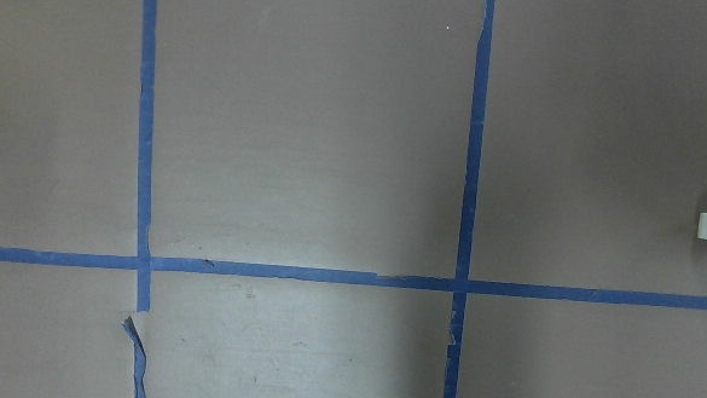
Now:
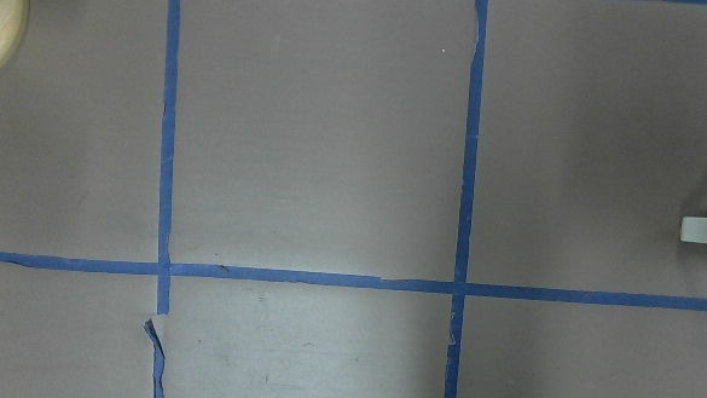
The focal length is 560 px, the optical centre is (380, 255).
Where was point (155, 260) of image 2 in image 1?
[134, 254]
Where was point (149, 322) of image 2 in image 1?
[128, 320]
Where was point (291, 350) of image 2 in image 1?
[281, 349]
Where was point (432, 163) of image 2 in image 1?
[433, 152]
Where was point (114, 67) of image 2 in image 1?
[85, 41]
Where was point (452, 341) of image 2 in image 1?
[452, 341]
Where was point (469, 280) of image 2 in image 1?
[471, 276]
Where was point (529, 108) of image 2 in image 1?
[540, 92]
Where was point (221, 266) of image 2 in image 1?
[206, 261]
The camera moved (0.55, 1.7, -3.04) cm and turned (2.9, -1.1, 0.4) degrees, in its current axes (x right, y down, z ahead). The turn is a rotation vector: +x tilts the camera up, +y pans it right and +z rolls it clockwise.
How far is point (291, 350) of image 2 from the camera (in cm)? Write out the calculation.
Match in image 1: (281, 349)
Lens distortion: small
With the camera's turn undone = (281, 349) rotated by (-2.9, 1.1, -0.4) degrees = (292, 379)
Disparity in y = 379 - 350 = 29 px
Pixels from centre = 379 - 255 = 124 px
Depth = (focal length * move down - pixels from centre * move ahead) / disparity = (560 * 1.7 - 124 * (-3.04)) / 29 = (952 - (-376.96)) / 29 = 1328.96 / 29 = 45.8 cm
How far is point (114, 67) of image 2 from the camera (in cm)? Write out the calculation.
Match in image 1: (85, 41)
Lens distortion: small
With the camera's turn undone = (85, 41) rotated by (-2.9, 1.1, -0.4) degrees = (102, 77)
Disparity in x = 102 - 114 = -12 px
Pixels from centre = 102 - 380 = -278 px
Depth = (focal length * move right - pixels from centre * move ahead) / disparity = (560 * 0.55 - (-278) * (-3.04)) / (-12) = (308 - 845.12) / (-12) = -537.12 / (-12) = 44.8 cm
